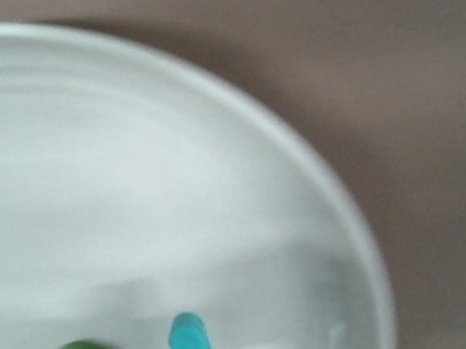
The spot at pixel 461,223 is zero millimetres above the table.
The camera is one hundred sixty-five millimetres above the table.
